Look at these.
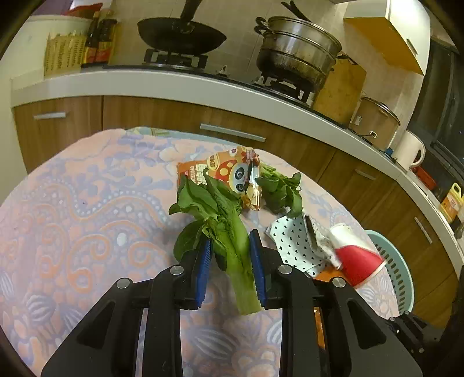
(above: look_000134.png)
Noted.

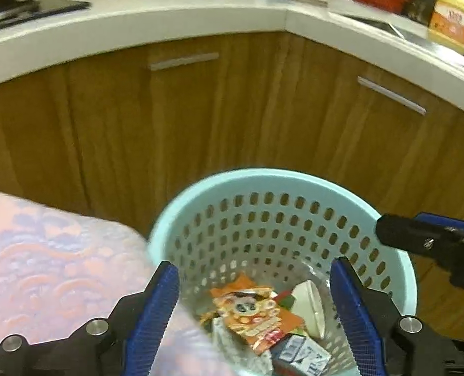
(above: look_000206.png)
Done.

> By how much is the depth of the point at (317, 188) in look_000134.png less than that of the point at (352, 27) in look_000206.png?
8 inches
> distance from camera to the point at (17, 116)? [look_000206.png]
13 inches
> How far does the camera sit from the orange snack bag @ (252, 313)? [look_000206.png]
15 inches
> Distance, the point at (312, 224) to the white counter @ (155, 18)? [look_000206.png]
14 inches
